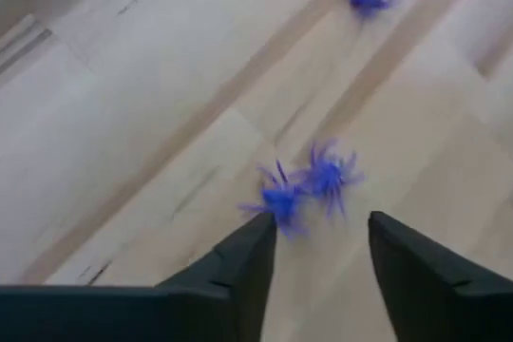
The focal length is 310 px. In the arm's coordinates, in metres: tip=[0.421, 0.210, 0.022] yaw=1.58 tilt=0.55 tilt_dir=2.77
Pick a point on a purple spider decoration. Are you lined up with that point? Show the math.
Purple spider decoration: pixel (283, 195)
Going straight down, the gripper lands at: (306, 226)
Offset right in the image ≈ -0.010 m
Offset up in the image ≈ 0.014 m
Image right, in the arm's axes = (cos(yaw), sin(yaw)) = (cos(1.58), sin(1.58)) = (-0.009, 1.000)
Image up, in the arm's axes = (-sin(yaw), cos(yaw)) = (-1.000, -0.009)
Move = offset right × image right + offset up × image up = -0.010 × (-0.009, 1.000) + 0.014 × (-1.000, -0.009) = (-0.014, -0.010) m
New position = tip + move = (0.421, 0.210) + (-0.014, -0.010) = (0.407, 0.200) m
Distance to move = √((-0.014)² + (-0.010)²) = 0.017 m
Lined up (within 0.02 m)? 0.017 < 0.02, so yes
